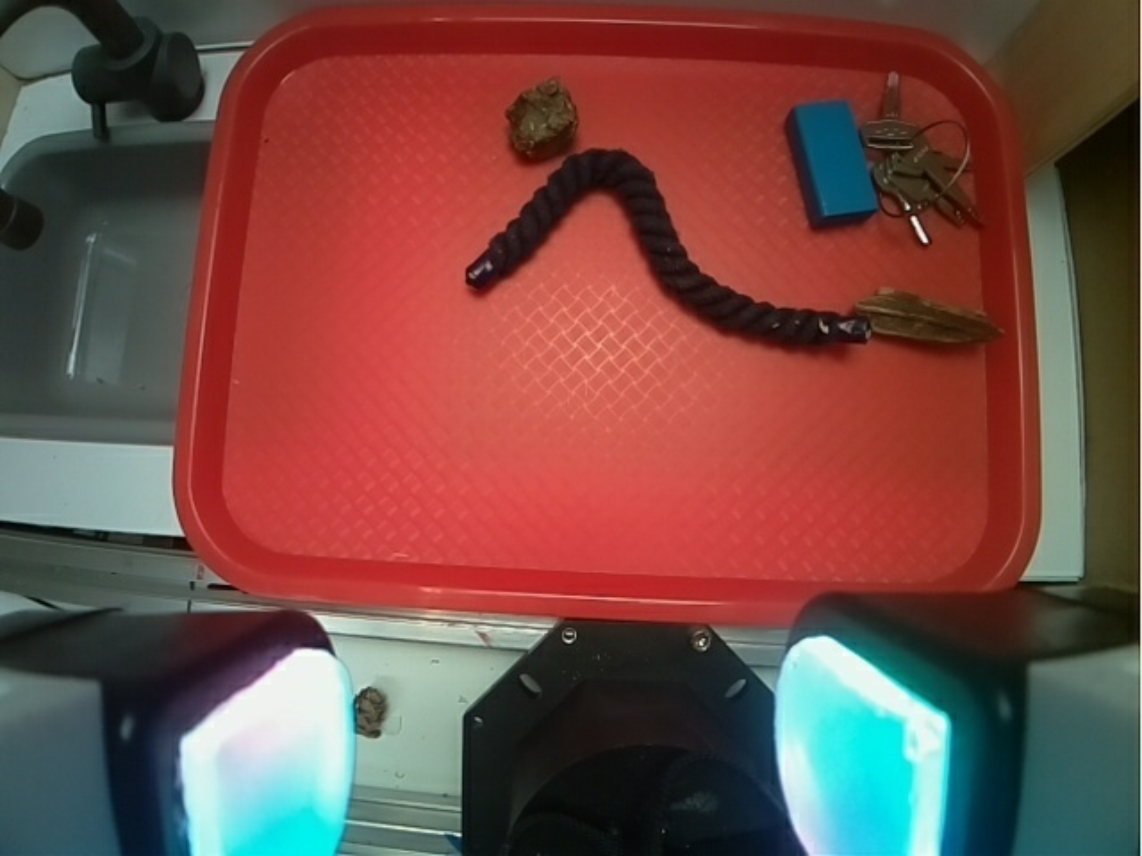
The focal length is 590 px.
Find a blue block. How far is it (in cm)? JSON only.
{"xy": [832, 161], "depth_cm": 27.9}
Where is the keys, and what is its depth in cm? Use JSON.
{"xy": [919, 168], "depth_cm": 28.5}
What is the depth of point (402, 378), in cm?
28.9
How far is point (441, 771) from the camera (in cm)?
27.3
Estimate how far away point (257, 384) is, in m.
0.29
